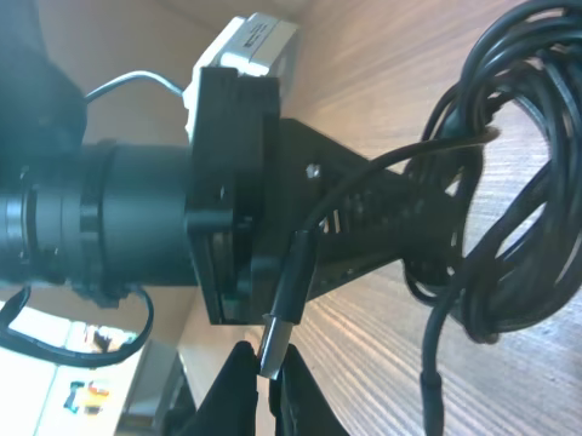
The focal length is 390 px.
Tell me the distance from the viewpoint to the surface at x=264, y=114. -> approximately 5.1 in
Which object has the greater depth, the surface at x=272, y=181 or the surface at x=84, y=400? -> the surface at x=84, y=400
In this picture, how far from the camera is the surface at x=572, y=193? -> approximately 4.1 in
